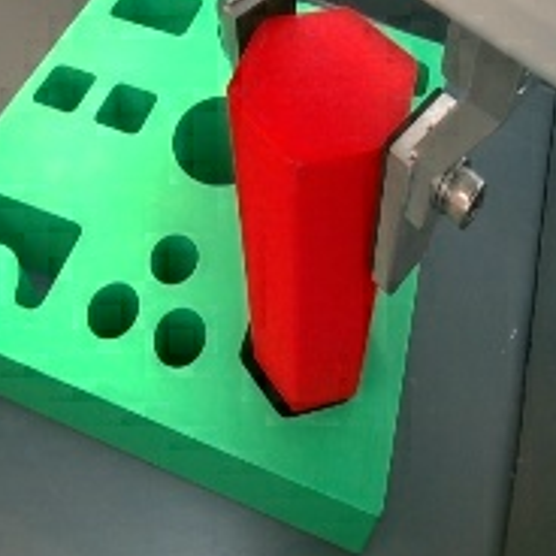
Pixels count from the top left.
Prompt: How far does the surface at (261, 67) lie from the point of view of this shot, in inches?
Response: Its depth is about 5.1 in.

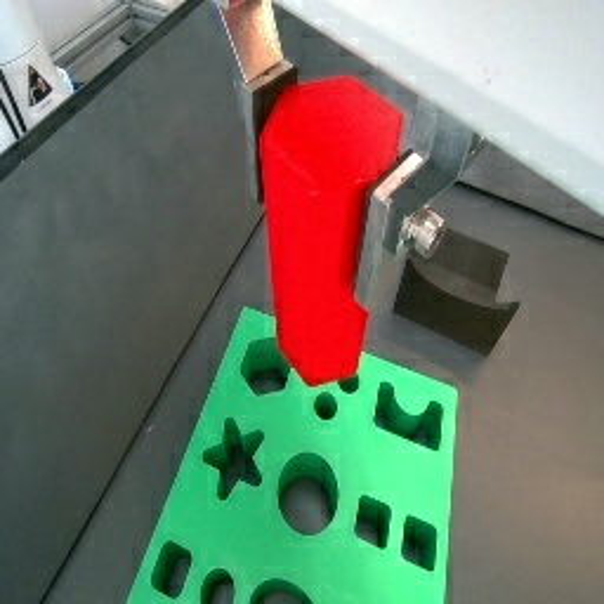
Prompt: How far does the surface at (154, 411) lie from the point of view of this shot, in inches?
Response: Its depth is about 15.8 in.

